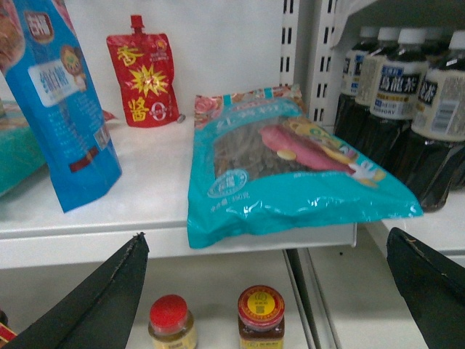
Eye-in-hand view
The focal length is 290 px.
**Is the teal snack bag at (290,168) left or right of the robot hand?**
It's right for the teal snack bag at (290,168).

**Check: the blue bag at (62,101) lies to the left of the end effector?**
yes

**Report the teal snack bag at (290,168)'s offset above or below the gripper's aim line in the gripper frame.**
Move the gripper 62 millimetres down.

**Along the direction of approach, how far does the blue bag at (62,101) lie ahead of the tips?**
The blue bag at (62,101): 204 millimetres.

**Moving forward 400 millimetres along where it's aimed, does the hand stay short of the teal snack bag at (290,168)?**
no

